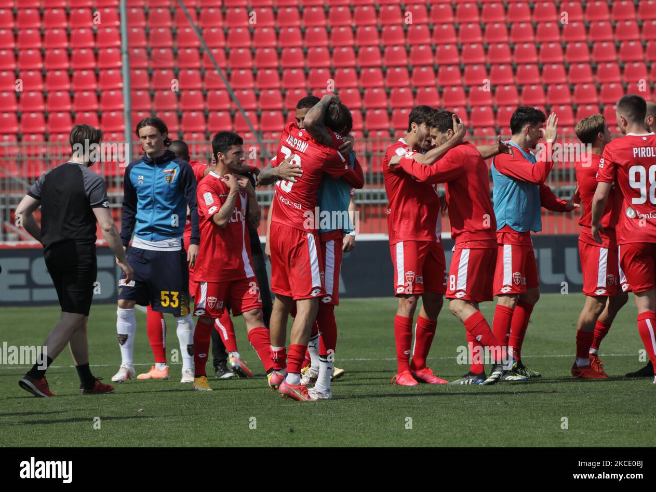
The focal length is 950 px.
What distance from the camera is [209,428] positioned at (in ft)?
17.1

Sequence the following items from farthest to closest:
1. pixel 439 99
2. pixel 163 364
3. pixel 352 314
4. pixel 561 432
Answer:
pixel 439 99
pixel 352 314
pixel 163 364
pixel 561 432

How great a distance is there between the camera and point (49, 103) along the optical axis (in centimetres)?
2041

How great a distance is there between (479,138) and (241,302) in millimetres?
10060

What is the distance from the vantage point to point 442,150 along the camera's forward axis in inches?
263

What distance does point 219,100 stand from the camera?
2072 centimetres

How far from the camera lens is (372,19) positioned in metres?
22.2

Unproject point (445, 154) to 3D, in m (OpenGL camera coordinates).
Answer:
(0.84, 0.65, -6.77)

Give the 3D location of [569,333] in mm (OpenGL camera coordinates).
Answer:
(2822, -1020, -11092)

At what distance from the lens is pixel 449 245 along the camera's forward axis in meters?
16.0

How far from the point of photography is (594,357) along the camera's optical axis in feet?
24.8

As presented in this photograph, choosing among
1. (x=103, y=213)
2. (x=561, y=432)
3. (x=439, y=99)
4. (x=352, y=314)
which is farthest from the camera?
(x=439, y=99)

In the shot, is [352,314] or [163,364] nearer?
[163,364]

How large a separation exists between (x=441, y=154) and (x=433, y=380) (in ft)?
5.70

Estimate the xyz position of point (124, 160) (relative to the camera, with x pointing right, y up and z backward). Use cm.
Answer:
(-354, 149, -1653)

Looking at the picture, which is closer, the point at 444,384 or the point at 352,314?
the point at 444,384

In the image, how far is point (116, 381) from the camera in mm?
7792

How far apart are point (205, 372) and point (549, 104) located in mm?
15160

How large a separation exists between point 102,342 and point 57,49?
1218 centimetres

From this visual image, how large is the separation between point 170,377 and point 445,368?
2367mm

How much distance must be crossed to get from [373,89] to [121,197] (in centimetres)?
678

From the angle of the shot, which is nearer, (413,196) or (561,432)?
(561,432)
